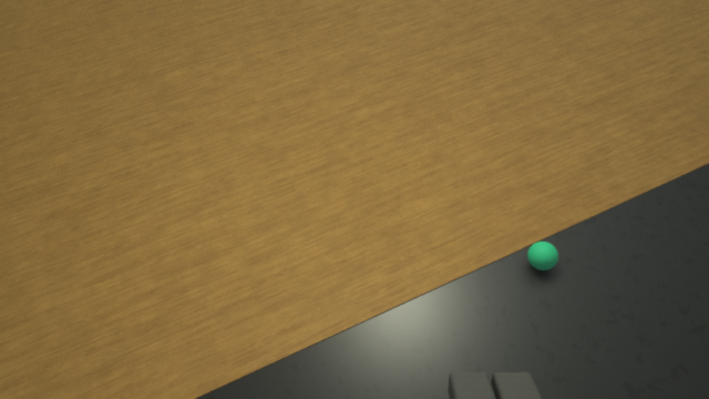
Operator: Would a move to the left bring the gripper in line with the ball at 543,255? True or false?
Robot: false
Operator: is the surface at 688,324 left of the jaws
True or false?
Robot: false
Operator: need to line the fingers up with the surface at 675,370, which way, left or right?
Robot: right
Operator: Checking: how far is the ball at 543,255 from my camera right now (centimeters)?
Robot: 46.1
